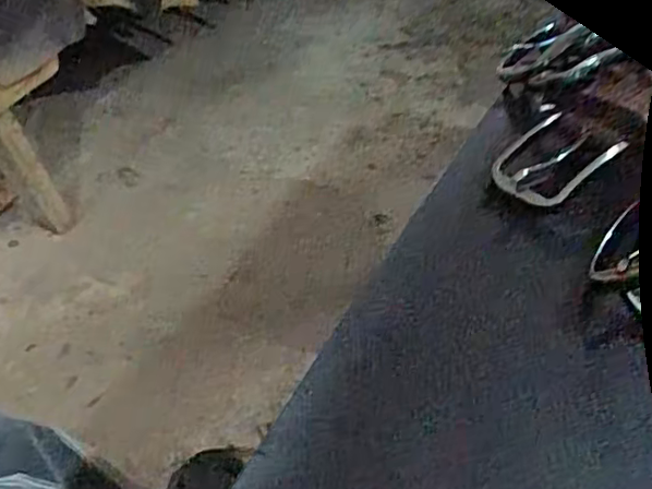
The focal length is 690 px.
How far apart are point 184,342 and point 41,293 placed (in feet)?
1.26

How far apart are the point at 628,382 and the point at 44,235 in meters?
1.67

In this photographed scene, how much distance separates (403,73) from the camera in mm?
2289

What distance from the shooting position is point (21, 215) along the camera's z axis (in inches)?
67.42

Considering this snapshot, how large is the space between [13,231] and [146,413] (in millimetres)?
710

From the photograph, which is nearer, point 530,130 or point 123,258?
point 530,130

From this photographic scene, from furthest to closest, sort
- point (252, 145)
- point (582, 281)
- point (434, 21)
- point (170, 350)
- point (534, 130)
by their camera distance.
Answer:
point (434, 21), point (252, 145), point (170, 350), point (534, 130), point (582, 281)

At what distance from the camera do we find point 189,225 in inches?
63.83

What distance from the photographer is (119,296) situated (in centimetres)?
149.4

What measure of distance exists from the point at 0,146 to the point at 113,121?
1.831ft

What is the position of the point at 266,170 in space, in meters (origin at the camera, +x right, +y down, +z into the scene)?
(-0.161, -0.199, 1.860)

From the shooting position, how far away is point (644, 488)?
23.9 cm

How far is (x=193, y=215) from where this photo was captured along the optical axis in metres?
1.64

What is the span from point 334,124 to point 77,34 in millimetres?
696

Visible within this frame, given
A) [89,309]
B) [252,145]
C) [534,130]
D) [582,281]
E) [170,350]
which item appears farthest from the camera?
[252,145]

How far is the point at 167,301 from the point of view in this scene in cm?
145.9

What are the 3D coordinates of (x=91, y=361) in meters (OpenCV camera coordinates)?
(-0.459, 0.229, 1.344)

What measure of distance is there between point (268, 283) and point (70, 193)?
0.64 m

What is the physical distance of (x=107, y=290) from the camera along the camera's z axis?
4.920 feet

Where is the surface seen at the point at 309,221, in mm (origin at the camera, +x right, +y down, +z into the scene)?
(-37, -52, 1514)

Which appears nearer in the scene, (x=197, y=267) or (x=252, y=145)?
(x=197, y=267)

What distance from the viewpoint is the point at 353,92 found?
219.7 cm

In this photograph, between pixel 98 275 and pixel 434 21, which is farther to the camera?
pixel 434 21
